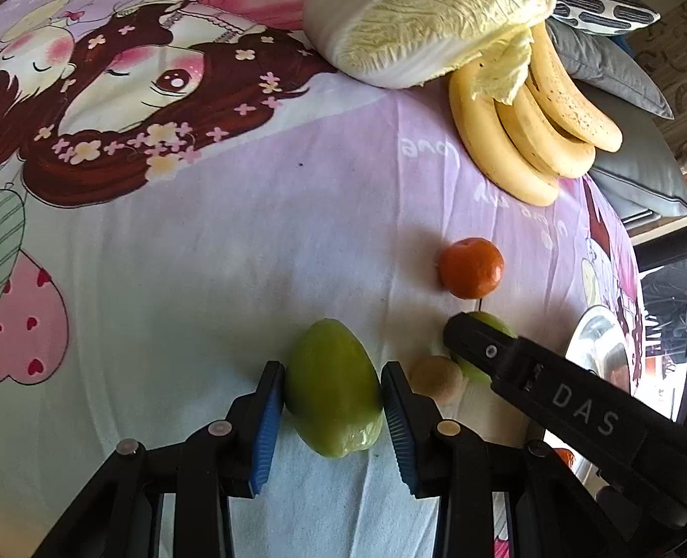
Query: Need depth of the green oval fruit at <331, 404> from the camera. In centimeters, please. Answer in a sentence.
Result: I'd estimate 9.9 centimeters.
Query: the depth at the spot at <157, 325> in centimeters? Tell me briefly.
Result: Somewhere near 10.6 centimeters.
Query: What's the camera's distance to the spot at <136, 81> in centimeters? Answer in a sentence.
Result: It's 12.1 centimeters away.
